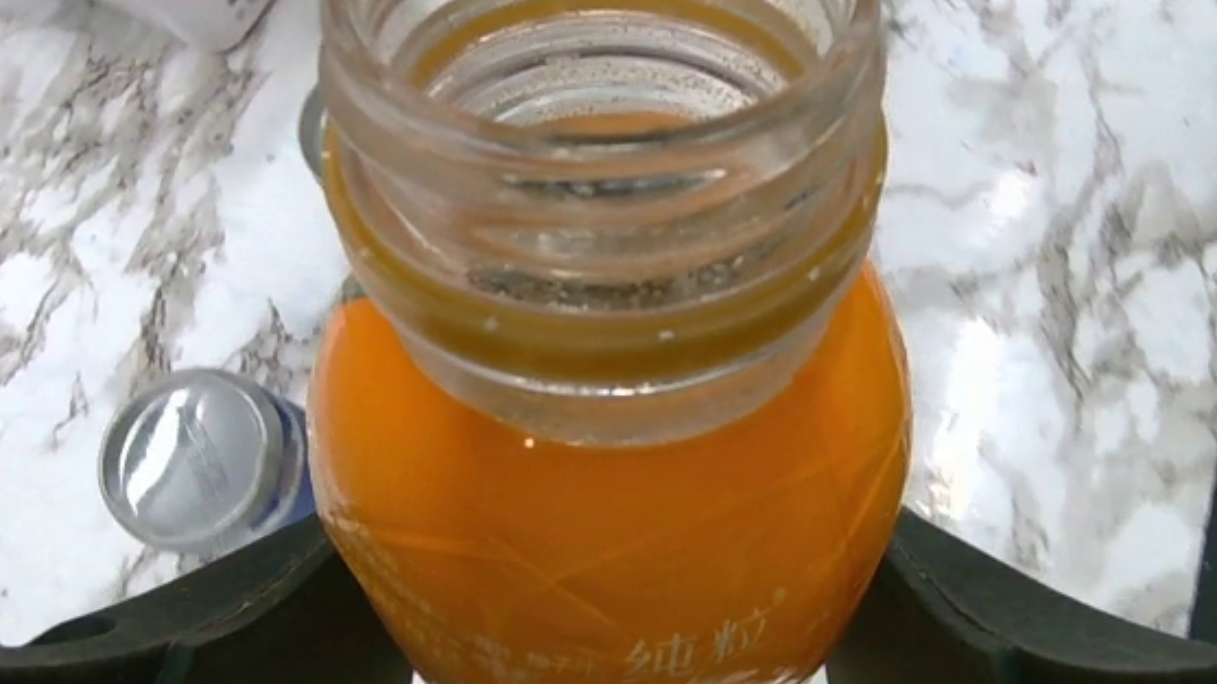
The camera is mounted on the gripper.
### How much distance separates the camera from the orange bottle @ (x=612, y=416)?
6.9 cm.

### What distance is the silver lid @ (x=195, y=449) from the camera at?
Its depth is about 23.4 cm.

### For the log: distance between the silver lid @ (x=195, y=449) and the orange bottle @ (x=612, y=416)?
I get 20.8 cm.

